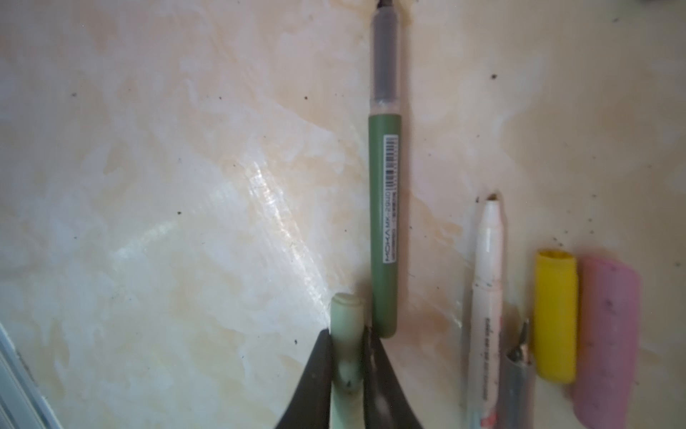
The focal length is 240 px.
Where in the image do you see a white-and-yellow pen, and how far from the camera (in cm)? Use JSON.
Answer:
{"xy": [486, 282], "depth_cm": 8.6}

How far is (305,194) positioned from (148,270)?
0.296ft

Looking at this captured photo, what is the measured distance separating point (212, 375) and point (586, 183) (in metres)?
0.18

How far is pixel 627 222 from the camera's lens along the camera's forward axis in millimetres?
80

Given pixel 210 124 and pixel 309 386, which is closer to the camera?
pixel 309 386

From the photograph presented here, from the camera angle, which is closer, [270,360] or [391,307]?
[391,307]

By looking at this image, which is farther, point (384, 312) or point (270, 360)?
point (270, 360)

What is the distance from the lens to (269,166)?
9.9 centimetres

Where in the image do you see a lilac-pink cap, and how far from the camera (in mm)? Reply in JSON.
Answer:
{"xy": [605, 341], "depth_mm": 80}

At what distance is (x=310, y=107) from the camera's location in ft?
0.30

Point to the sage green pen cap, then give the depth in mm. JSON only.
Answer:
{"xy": [347, 308], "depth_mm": 87}

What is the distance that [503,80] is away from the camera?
80 mm

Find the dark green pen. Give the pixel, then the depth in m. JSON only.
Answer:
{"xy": [385, 222], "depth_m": 0.084}

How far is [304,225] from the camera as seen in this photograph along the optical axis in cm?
10.0

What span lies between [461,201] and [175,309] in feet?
0.46

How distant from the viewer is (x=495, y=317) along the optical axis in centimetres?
8.5

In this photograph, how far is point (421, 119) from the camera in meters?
0.09

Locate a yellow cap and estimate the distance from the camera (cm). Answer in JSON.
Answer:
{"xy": [555, 315], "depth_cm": 8.2}

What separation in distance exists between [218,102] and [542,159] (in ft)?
0.40

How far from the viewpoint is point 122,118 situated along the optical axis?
0.11 metres

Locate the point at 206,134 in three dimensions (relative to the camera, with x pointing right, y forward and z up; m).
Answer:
(-0.060, 0.102, 0.028)

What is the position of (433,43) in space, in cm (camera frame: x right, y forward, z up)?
(3.0, 8.2, 5.1)
